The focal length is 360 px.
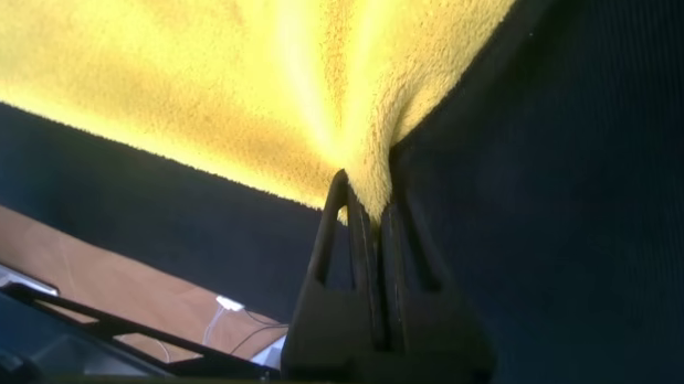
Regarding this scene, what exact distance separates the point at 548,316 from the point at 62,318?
39.6cm

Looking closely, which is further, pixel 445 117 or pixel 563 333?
pixel 563 333

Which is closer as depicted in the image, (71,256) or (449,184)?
(449,184)

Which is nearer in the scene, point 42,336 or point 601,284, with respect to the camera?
point 601,284

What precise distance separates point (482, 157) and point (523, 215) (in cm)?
3.4

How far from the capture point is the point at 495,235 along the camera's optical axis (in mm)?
172

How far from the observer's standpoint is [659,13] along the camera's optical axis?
4.81 inches

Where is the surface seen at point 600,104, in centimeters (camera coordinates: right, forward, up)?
(9.9, 13.8, 3.4)

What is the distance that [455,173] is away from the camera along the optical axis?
165 millimetres

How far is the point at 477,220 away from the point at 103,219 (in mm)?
253

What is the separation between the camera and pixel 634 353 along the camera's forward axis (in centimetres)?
17.7

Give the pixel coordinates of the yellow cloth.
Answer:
[232,67]

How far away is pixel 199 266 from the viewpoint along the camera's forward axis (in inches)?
9.71

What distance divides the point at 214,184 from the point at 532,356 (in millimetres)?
202

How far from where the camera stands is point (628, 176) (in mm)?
145

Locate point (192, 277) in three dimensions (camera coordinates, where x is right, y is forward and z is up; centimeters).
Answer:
(-10.7, 25.5, -6.1)

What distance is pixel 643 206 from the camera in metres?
0.148

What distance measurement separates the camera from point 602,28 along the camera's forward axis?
128 mm
